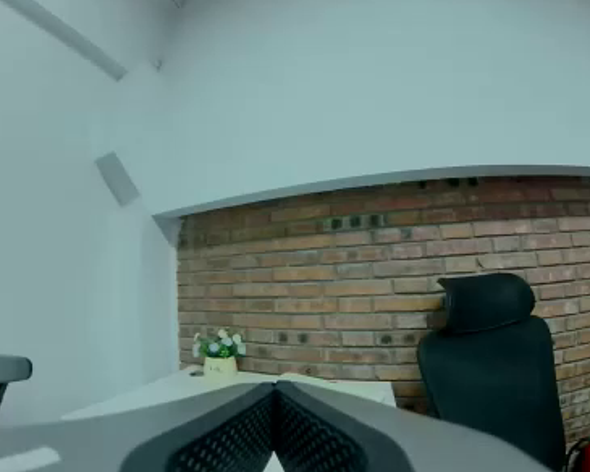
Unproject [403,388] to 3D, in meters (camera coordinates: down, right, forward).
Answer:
(0.500, 0.371, 0.693)

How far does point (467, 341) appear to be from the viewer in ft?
1.768

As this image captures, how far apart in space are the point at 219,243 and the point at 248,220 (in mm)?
160

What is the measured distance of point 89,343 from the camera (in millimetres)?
601

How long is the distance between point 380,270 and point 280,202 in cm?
44.9

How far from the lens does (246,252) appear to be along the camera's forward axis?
0.952 metres

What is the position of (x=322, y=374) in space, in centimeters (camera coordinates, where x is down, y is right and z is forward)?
(48.2, 10.2, 77.5)

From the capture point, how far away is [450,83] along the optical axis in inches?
27.64

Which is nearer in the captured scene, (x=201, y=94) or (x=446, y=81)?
(x=446, y=81)

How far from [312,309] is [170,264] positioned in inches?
25.96

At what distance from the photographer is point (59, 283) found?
0.555 meters

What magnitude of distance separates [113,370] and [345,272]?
0.899 m

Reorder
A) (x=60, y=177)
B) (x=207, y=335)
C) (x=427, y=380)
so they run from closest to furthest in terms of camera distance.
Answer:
(x=427, y=380)
(x=60, y=177)
(x=207, y=335)

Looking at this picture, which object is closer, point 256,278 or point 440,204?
point 440,204

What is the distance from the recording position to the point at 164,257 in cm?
98.0

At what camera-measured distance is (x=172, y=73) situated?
3.587 ft

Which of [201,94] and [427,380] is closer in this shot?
[427,380]

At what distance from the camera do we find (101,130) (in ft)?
2.610

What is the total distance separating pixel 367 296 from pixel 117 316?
895 mm

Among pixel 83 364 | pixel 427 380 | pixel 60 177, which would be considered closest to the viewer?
pixel 427 380

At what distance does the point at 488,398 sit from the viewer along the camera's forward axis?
1.441 feet

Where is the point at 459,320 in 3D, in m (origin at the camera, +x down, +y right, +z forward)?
(0.206, 0.423, 0.540)

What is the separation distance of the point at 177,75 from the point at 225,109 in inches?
18.77
